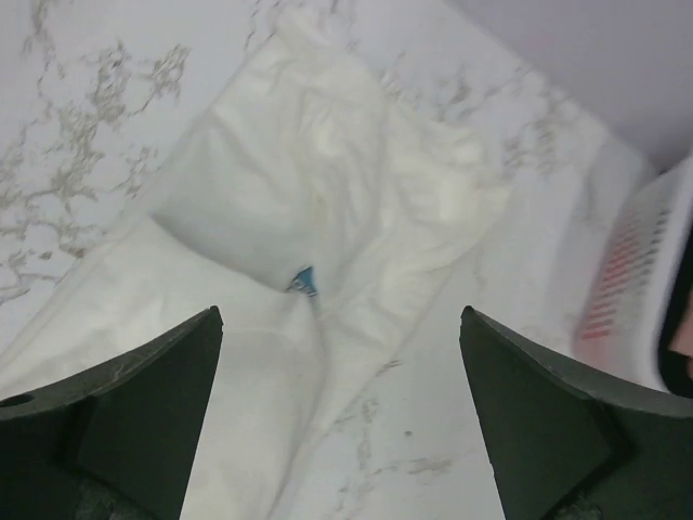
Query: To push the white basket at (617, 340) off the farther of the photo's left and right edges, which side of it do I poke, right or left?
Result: Right.
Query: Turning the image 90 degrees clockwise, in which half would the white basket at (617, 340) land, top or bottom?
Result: Bottom.
